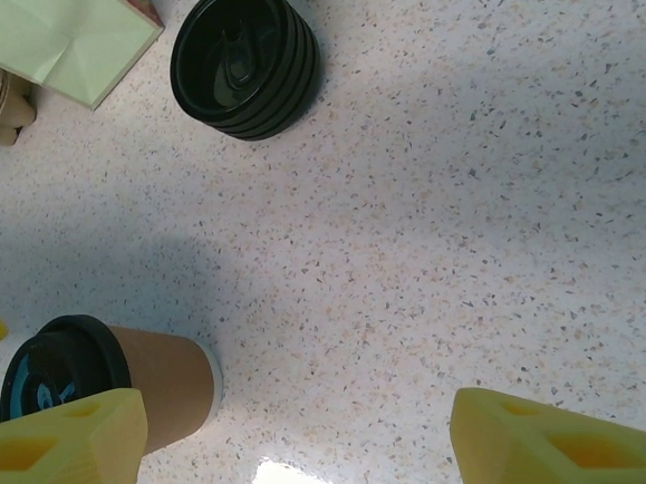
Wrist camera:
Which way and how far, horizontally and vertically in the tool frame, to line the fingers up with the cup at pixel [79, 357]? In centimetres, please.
10.3 cm left and 6.7 cm down

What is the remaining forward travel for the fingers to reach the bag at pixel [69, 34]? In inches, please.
Approximately 13.0 in

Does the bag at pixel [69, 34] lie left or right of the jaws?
Left

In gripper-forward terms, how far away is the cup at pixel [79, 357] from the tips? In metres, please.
Approximately 0.095 m

